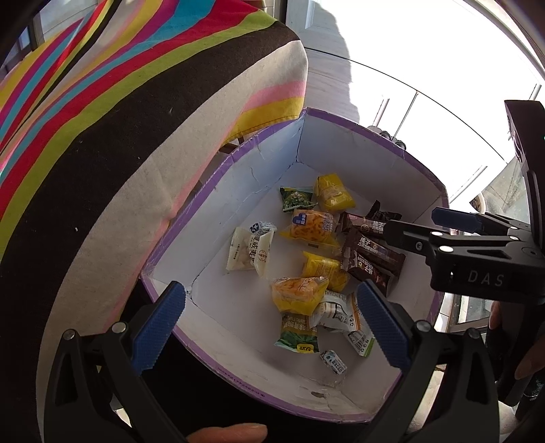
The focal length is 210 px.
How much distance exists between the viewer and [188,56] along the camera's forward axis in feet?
0.353

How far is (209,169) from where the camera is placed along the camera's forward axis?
8.05 inches

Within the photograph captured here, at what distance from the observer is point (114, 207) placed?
3.34 inches

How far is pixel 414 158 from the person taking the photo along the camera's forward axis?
0.235m

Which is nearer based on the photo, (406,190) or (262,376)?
(262,376)

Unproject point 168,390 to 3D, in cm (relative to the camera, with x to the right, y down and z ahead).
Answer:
(-10.8, 17.4, 14.7)

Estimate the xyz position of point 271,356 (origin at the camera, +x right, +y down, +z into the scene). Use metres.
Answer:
(0.001, 0.160, 0.217)

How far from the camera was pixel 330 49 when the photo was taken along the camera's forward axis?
268mm

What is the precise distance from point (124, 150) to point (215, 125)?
80mm

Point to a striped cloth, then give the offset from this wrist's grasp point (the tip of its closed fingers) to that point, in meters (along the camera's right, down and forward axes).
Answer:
[119, 119], offset (-0.077, -0.088, -0.054)

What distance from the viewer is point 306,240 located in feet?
0.912

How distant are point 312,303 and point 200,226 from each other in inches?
5.68

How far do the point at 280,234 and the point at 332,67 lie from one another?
32.1 centimetres

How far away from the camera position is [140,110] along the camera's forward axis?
83 mm

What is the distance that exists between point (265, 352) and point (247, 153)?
23.6 centimetres

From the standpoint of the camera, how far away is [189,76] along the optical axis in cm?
10.2

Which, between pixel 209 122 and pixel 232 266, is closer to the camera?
pixel 209 122

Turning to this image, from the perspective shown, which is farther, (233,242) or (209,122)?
(233,242)
